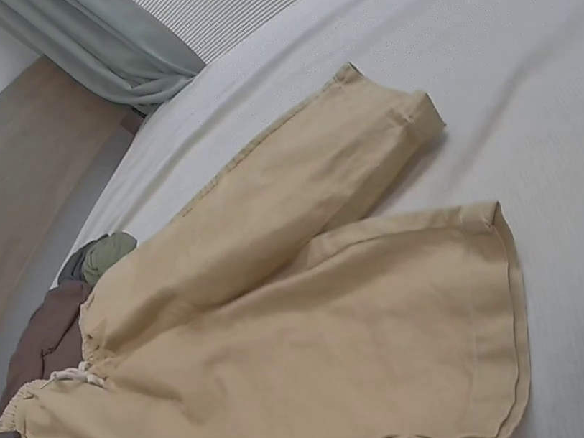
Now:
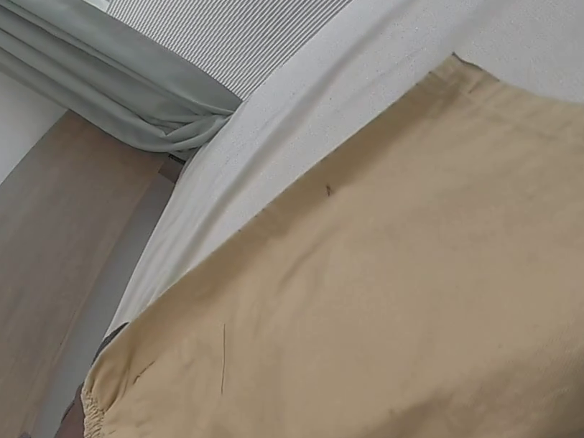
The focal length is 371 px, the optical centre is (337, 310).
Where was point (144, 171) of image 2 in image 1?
[107, 120]
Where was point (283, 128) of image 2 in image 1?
[240, 94]
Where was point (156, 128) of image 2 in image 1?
[124, 81]
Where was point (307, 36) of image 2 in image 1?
[272, 14]
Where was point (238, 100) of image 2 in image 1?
[202, 64]
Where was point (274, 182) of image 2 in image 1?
[229, 132]
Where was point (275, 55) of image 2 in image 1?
[241, 27]
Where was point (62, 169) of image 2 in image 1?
[32, 110]
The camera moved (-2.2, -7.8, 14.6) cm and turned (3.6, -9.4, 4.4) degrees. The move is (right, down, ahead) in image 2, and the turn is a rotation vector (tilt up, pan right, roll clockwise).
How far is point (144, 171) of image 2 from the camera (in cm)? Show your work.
In image 1: (107, 120)
Lens distortion: too large to triangulate
Estimated depth ≈ 113.1 cm
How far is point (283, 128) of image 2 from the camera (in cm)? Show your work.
In image 1: (240, 94)
Lens distortion: too large to triangulate
Estimated depth ≈ 48.0 cm
